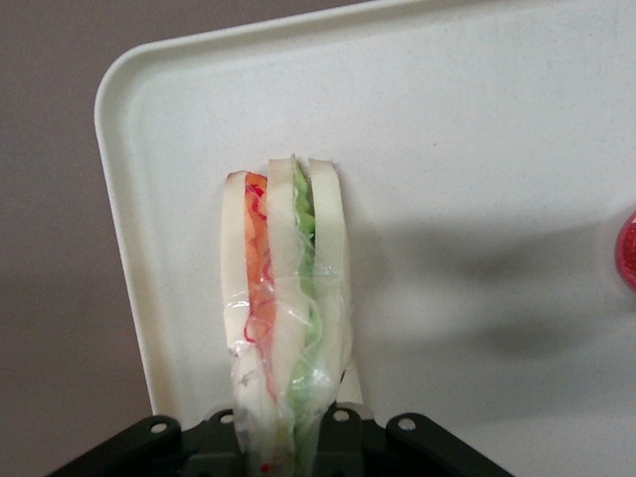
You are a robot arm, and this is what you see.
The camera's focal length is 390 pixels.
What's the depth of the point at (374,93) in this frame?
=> Around 17.2cm.
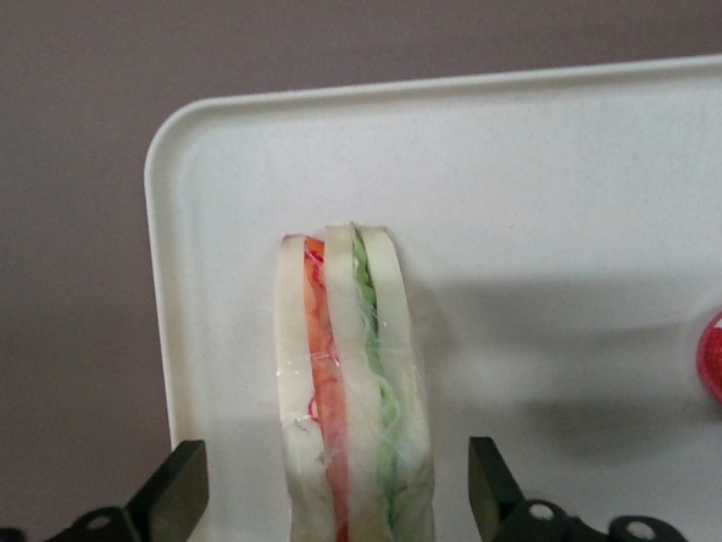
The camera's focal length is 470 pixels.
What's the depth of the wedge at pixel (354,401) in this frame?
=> Around 14.3cm.
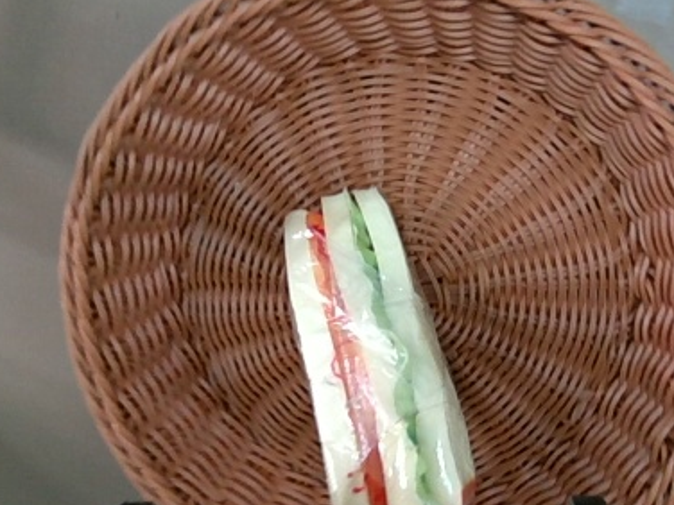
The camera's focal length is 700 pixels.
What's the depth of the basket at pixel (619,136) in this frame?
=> Around 28.7cm.
